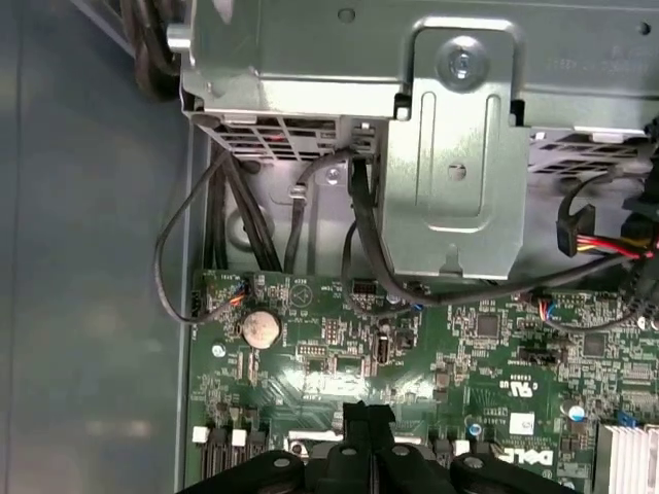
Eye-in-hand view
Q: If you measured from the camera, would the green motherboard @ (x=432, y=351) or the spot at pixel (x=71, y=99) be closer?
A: The spot at pixel (x=71, y=99).
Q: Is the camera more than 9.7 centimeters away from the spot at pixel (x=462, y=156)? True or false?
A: True.
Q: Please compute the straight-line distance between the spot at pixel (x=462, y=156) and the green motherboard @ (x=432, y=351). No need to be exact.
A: Approx. 12 centimeters.
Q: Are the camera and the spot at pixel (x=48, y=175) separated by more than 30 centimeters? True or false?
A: False.
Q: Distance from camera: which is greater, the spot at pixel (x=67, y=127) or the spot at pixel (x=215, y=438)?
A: The spot at pixel (x=215, y=438).
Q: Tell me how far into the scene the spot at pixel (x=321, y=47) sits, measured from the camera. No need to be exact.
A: Approx. 14 centimeters.
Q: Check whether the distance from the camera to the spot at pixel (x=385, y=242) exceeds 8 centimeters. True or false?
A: True.
